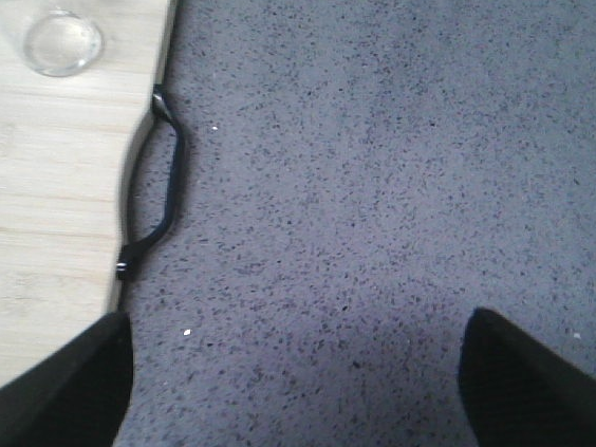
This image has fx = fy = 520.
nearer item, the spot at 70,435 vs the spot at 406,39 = spot at 70,435
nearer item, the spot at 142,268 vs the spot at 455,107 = spot at 142,268
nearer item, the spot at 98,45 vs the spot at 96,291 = spot at 96,291
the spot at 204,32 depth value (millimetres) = 328
